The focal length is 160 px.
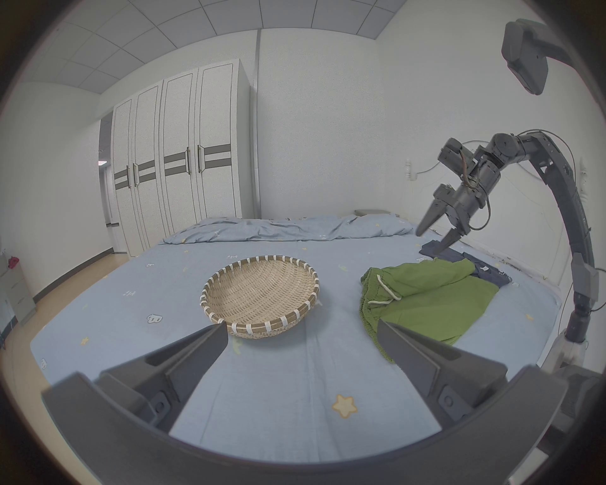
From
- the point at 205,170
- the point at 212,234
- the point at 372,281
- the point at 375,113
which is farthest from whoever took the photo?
the point at 375,113

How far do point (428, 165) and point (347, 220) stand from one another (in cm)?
86.8

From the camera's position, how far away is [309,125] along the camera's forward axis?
62.66 inches

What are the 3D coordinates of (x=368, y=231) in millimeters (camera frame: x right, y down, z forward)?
(385, -66, 929)

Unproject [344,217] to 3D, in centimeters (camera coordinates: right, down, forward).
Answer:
(28.4, -17.6, 109.4)

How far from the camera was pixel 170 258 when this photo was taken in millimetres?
662

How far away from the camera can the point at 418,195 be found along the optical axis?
1210 millimetres

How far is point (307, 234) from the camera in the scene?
0.90 metres

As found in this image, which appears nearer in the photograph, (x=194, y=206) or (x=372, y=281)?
(x=372, y=281)

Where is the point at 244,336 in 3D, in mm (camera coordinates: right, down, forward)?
(-100, 162, 250)

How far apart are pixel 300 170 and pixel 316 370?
6.006ft

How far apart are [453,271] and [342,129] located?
1.84 meters

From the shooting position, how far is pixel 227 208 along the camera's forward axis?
1.33 m

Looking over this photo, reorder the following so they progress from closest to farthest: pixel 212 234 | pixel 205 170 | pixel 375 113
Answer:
1. pixel 212 234
2. pixel 205 170
3. pixel 375 113

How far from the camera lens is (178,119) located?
1.01 m

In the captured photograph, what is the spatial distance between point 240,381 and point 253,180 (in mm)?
1834

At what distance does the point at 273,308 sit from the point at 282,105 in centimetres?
201.7

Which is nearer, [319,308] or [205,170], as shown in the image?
[319,308]

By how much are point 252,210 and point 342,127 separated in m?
1.41

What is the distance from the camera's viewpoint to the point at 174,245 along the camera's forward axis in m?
0.83

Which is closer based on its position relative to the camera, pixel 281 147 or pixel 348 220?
pixel 348 220

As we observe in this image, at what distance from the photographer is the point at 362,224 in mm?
982

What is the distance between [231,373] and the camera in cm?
21.8
